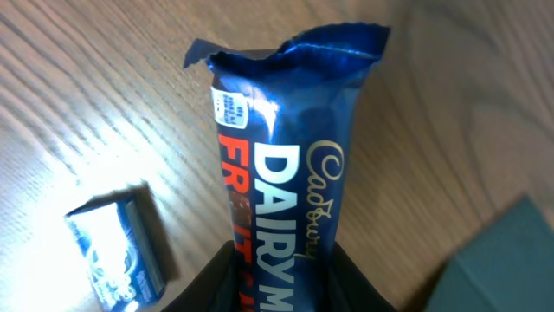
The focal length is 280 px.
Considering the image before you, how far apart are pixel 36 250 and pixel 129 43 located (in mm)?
164

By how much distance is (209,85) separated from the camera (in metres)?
0.19

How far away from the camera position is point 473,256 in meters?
0.23

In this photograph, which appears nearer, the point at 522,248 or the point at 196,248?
the point at 196,248

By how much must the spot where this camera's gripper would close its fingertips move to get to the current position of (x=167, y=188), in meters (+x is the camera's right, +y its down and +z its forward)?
(-0.080, -0.010, 0.107)

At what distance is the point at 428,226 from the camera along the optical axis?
0.740ft

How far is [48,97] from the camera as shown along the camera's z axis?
0.18 metres

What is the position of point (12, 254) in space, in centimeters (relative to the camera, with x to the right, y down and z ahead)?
(-19.4, 7.1, 20.3)

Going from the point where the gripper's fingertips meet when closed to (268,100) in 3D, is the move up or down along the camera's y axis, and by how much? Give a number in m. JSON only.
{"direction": "up", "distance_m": 0.045}

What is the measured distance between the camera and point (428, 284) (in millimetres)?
236

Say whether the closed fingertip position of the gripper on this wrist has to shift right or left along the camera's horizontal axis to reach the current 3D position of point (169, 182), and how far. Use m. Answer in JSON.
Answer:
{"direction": "left", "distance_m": 0.078}

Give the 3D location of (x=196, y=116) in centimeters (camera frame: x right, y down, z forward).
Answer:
(-5.7, -2.7, 19.5)

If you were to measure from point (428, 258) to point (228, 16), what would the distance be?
0.792 ft

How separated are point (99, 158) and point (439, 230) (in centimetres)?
26.5

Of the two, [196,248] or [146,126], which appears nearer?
[146,126]

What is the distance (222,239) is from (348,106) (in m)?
0.18

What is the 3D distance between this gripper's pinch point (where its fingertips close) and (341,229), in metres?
0.14

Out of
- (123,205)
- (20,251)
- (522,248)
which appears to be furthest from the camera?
(522,248)

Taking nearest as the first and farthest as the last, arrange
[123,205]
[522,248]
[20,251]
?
[123,205] → [20,251] → [522,248]

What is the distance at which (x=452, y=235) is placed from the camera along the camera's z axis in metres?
0.23

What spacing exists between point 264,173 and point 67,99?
18.9 centimetres

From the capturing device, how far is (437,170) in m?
0.22

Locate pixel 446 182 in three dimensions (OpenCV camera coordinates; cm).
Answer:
(13.1, 2.1, 21.9)

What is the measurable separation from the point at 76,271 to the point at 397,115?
0.27m

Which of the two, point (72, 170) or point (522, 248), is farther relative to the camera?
point (522, 248)

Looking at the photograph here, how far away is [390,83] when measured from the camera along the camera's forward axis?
0.660 ft

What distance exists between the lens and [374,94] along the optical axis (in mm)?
202
